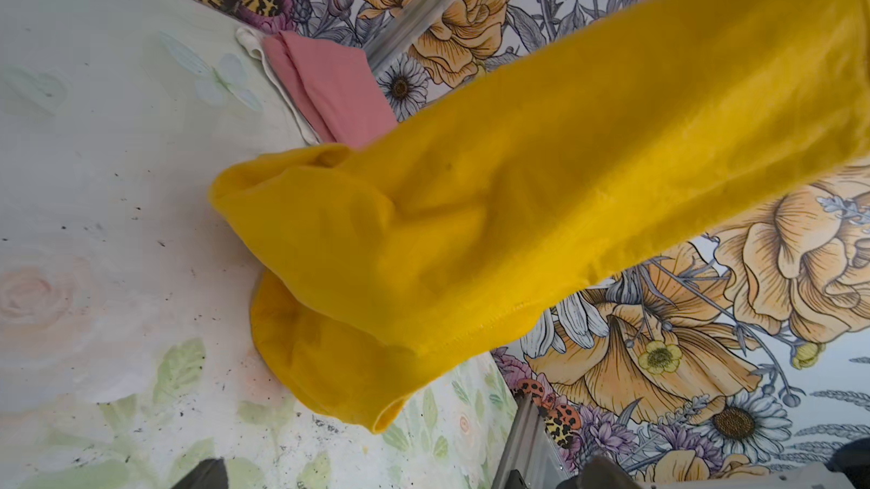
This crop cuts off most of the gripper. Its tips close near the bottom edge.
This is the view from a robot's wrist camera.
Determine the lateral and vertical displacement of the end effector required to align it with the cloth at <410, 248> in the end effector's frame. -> Right: 0.004 metres / up: 0.023 metres.
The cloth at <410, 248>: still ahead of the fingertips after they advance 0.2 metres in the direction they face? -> No.
